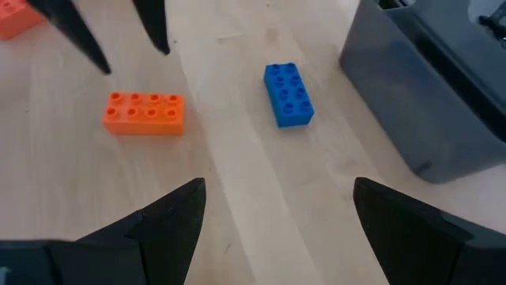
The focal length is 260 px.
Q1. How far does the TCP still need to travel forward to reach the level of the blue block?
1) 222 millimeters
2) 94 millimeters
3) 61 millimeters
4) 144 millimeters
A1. 4)

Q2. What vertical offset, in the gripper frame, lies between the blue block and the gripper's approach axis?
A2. up by 15 millimeters

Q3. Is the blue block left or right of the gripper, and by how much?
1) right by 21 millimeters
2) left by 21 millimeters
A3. 1)

